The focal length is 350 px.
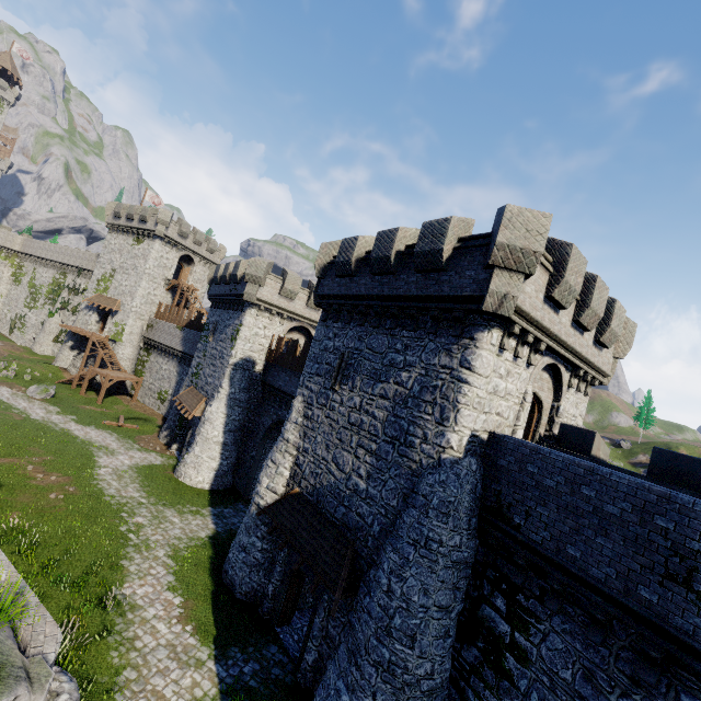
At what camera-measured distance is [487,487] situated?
11.0 metres

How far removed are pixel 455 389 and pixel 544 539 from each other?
455 cm

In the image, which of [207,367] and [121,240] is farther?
[121,240]

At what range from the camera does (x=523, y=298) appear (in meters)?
10.8

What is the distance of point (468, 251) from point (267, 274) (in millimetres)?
18207

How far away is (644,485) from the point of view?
780 centimetres

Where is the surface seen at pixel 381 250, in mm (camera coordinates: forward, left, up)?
(14258, -1270, 4077)

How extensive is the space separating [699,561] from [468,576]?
5.62 m

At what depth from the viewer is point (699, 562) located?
6773mm

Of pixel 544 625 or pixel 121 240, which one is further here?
pixel 121 240

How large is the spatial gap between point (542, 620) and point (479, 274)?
381 inches

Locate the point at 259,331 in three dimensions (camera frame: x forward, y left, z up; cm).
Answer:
(2722, 710, 149)

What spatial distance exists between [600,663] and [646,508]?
3.73 metres

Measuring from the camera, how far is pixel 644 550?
749 cm

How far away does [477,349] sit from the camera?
11.0 metres

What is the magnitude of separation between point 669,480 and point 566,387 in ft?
16.0

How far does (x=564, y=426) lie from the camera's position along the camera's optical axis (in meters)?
13.7

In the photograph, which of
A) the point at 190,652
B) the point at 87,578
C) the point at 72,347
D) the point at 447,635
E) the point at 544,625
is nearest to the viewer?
the point at 544,625

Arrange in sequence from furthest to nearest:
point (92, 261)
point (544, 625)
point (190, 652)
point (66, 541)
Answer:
point (92, 261) > point (66, 541) > point (190, 652) > point (544, 625)

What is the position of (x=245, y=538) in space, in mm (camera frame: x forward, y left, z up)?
(16562, 4943, -8876)

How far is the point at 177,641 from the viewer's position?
12531 mm

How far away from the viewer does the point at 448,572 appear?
395 inches

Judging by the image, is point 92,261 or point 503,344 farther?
point 92,261
